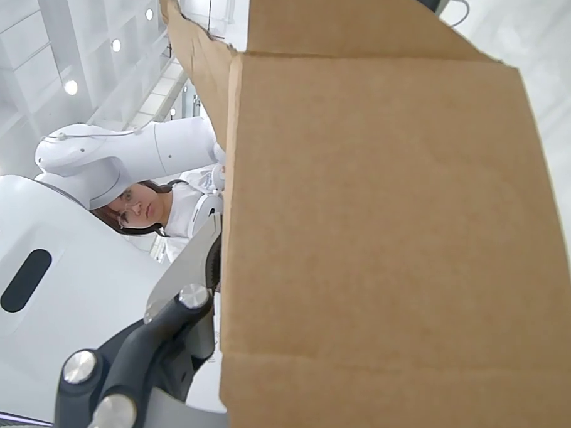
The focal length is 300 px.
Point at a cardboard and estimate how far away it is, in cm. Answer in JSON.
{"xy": [407, 400], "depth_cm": 4.6}
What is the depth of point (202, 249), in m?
0.102
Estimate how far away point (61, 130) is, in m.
0.474
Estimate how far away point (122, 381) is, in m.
0.060
